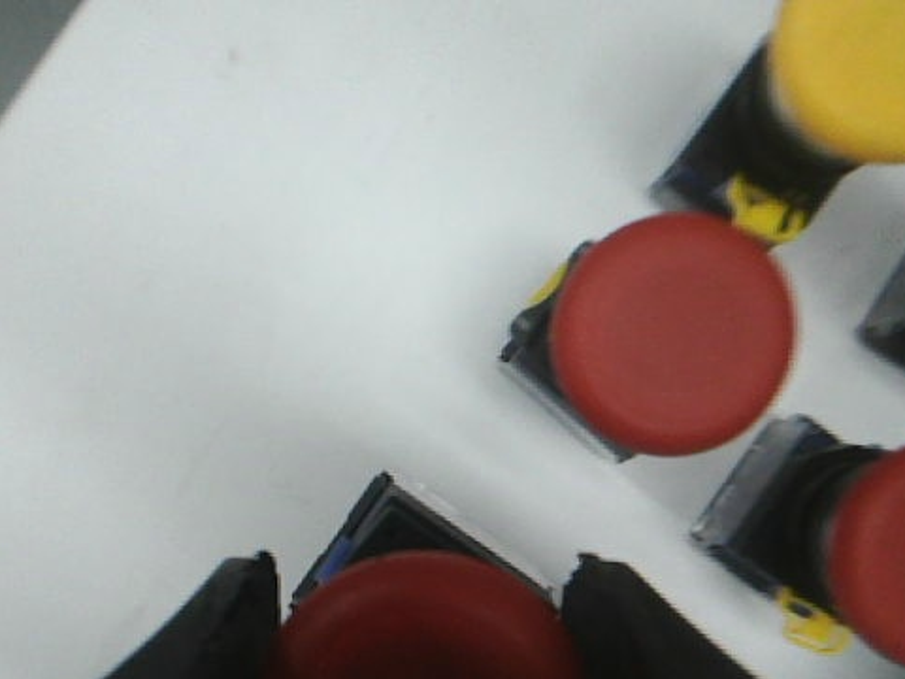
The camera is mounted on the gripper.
| the red button @ <674, 312> width, estimated | 3.7 cm. |
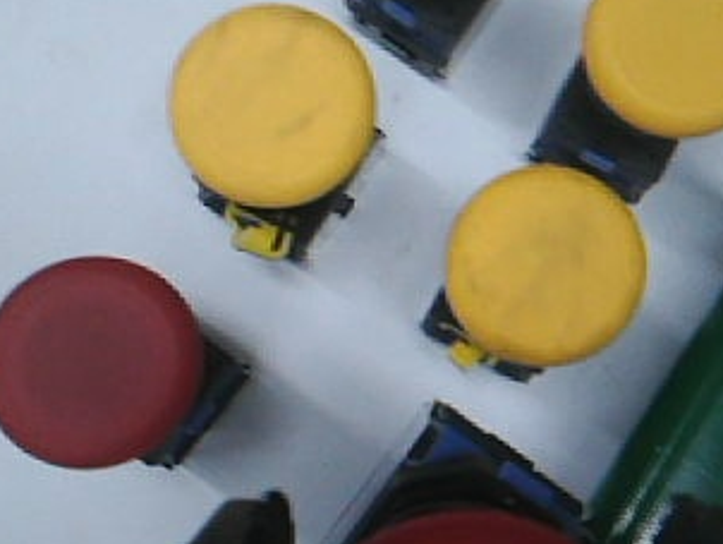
| the yellow button @ <271, 97> width, estimated | 3.7 cm. |
